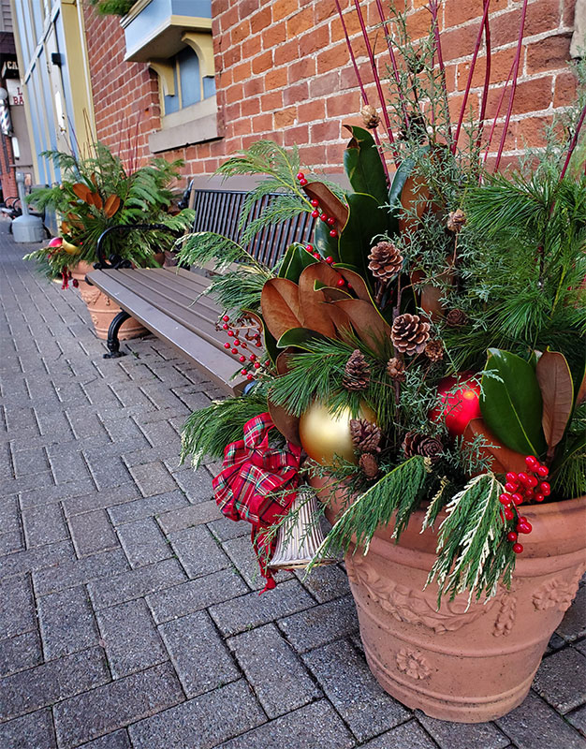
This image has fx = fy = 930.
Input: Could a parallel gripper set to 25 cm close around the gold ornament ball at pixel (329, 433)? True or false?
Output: true
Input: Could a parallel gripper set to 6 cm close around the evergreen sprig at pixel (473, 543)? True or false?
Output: false
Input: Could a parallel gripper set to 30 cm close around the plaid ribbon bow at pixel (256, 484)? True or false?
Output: true
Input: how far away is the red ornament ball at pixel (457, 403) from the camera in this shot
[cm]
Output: About 126.6 cm from the camera.
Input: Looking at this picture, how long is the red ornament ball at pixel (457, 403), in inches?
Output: Probably 3.4 in.
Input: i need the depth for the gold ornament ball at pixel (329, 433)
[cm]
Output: Somewhere near 134.7 cm.
